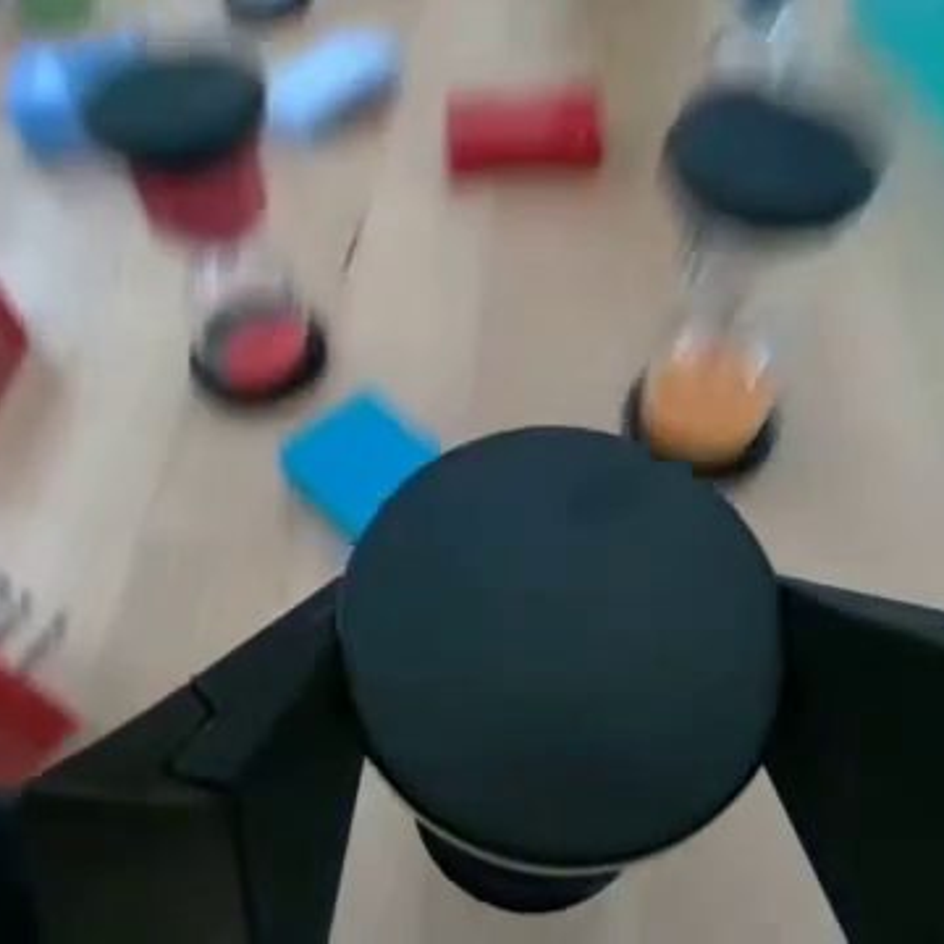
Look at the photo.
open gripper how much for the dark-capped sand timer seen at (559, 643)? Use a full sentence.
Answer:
A grasp on the dark-capped sand timer seen at (559, 643) requires a jaw opening of about 0.046 metres.
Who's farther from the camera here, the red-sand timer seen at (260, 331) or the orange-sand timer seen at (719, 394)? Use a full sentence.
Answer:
Comparing the red-sand timer seen at (260, 331) with the orange-sand timer seen at (719, 394), the object at greater depth is the red-sand timer.
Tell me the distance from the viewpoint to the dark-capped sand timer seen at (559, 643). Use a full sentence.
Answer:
Measured from the camera, the dark-capped sand timer seen at (559, 643) is 0.086 metres away.
